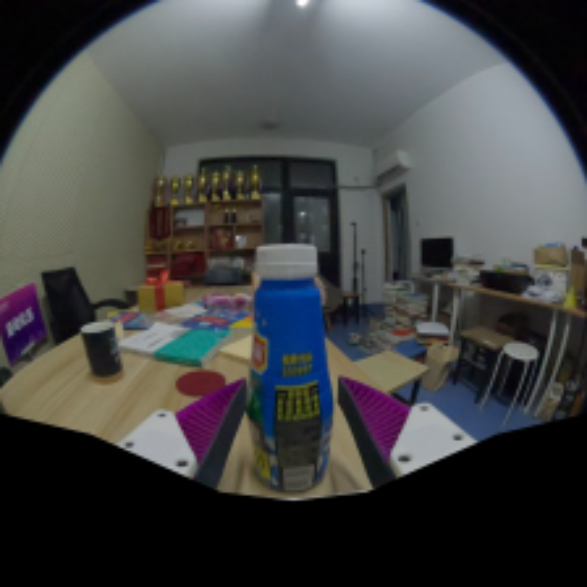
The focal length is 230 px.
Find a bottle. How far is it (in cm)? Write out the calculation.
Location: (289, 404)
Endpoints: (252, 368), (326, 368)
Span in pixels = 326 - 252 = 74 px
Physical span ≈ 4.1 cm
Depth = focal length * physical span / span in pixels = 230 * 4.1 / 74 = 12.7 cm
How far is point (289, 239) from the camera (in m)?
3.64
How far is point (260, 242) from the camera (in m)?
3.35
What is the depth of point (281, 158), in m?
3.37
